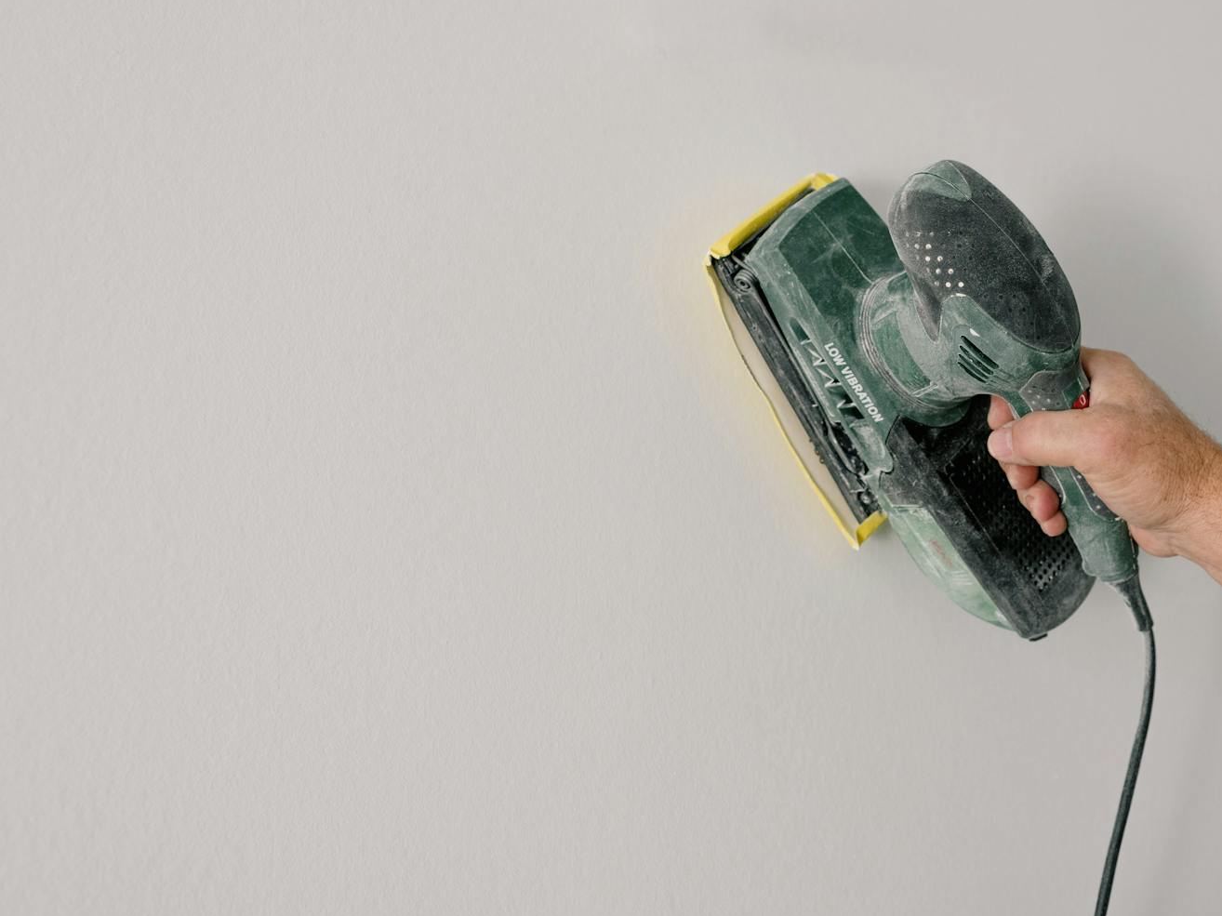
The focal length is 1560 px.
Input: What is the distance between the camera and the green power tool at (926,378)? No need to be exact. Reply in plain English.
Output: 77 centimetres from the camera.
